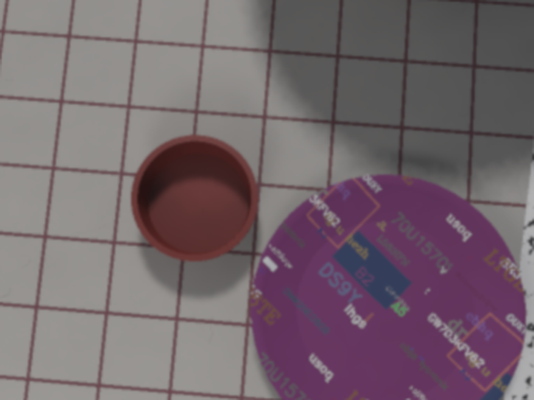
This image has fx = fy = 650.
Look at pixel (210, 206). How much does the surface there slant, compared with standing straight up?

Roughly 90 degrees

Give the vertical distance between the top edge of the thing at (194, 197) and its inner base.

Roughly 2.6 cm

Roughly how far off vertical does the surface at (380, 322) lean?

Roughly 90 degrees

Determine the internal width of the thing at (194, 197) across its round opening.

Roughly 6.8 cm

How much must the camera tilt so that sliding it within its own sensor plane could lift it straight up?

Roughly 83 degrees

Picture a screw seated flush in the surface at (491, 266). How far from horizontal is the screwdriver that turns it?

Roughly 70 degrees

